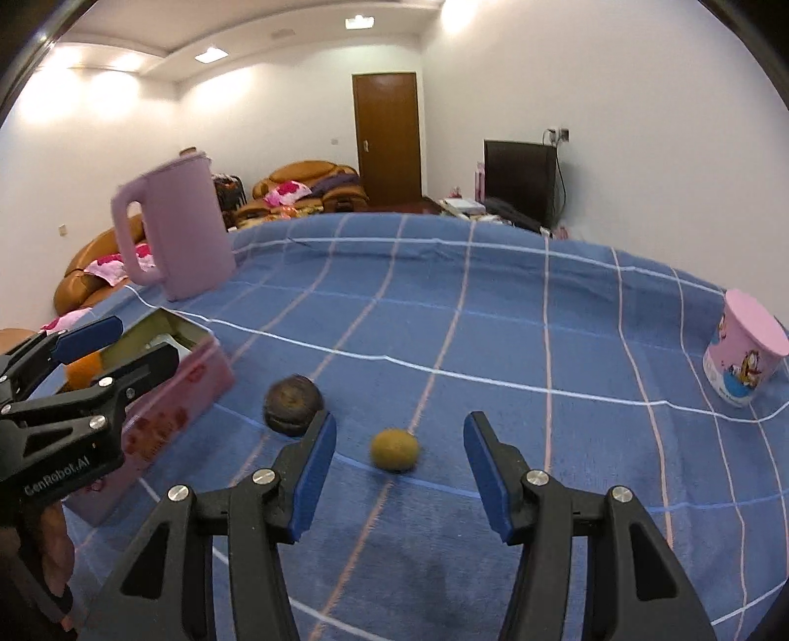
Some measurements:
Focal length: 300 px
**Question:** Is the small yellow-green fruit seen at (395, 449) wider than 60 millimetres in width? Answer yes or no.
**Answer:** no

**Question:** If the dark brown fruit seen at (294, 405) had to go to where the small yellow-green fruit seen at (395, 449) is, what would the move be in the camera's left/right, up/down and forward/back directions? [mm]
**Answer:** 65 millimetres right, 17 millimetres down, 27 millimetres back

